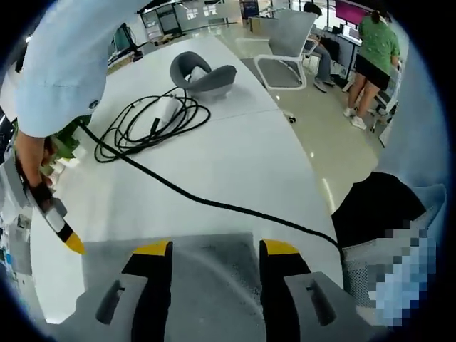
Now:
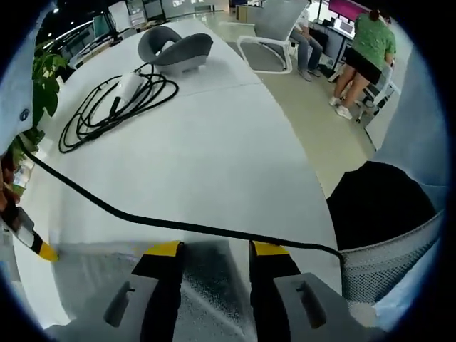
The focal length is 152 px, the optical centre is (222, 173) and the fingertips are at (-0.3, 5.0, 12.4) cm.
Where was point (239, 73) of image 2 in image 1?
[259, 98]
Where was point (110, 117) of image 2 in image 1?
[150, 135]
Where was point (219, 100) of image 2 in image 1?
[245, 126]
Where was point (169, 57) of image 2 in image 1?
[201, 86]
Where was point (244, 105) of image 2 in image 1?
[265, 130]
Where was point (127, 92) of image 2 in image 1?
[166, 115]
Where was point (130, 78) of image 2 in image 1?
[168, 103]
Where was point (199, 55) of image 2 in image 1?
[227, 84]
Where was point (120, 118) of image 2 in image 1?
[160, 137]
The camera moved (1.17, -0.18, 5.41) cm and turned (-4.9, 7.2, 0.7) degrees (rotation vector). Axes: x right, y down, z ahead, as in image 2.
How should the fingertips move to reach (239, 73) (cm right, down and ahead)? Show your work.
In image 1: (259, 98)
Lens distortion: too large to triangulate
Estimated depth ≈ 22.8 cm
Right of the camera ≈ 3.0 cm
Down from the camera ≈ -18.1 cm
From the fingertips = (right, down, depth) - fingertips = (3.0, -18.1, 22.8) - (-0.3, 5.0, 12.4) = (3.3, -23.1, 10.4) cm
Would the fingertips close on that exact spot? no
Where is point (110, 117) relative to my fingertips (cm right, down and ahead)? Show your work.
In image 1: (150, 135)
Lens distortion: too large to triangulate
Estimated depth ≈ 18.5 cm
Right of the camera ≈ -18.4 cm
Down from the camera ≈ -9.2 cm
From the fingertips = (right, down, depth) - fingertips = (-18.4, -9.2, 18.5) - (-0.3, 5.0, 12.4) = (-18.1, -14.2, 6.1) cm
Would the fingertips close on that exact spot? no
